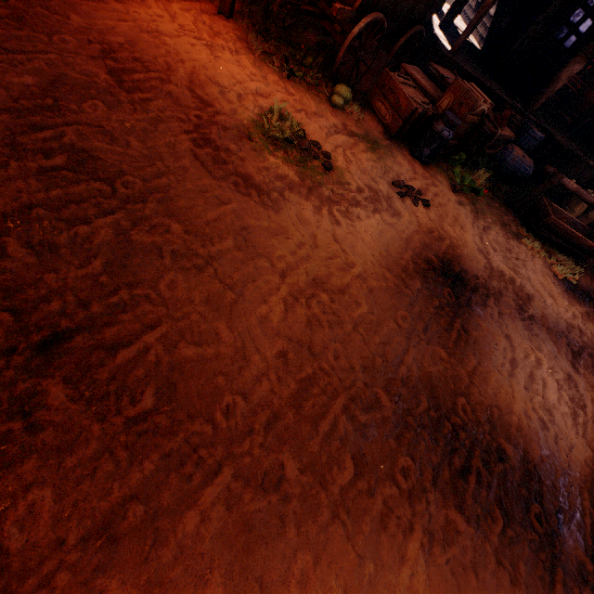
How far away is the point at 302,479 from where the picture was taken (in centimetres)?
189

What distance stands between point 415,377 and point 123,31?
5039 mm

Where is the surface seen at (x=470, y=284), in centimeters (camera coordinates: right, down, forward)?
(232, -17, 397)

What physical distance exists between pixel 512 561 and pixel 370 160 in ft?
15.4

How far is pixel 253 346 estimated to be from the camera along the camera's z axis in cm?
221

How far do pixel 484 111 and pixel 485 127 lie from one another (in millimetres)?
299

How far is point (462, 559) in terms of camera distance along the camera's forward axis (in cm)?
208

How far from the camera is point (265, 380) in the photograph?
2117 mm

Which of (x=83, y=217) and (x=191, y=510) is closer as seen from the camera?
(x=191, y=510)

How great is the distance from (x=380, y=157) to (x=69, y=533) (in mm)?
5297

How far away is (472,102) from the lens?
4.85 metres

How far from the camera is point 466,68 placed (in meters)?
6.26

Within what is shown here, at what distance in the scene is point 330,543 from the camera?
1792 millimetres

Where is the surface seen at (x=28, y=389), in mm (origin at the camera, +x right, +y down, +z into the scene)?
(-1410, 485, 1559)

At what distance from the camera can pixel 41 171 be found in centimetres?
220

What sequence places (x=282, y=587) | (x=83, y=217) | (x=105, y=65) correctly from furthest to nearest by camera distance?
(x=105, y=65), (x=83, y=217), (x=282, y=587)

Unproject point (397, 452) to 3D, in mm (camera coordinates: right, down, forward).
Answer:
(771, 1190, 2273)

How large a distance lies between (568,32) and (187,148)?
31.4ft

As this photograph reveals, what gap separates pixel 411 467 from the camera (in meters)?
2.25

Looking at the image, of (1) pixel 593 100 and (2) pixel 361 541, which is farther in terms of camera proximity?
(1) pixel 593 100

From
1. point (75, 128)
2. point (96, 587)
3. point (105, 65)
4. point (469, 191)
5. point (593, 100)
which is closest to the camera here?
point (96, 587)

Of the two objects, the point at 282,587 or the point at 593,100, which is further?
the point at 593,100

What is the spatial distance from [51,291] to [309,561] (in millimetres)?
2217
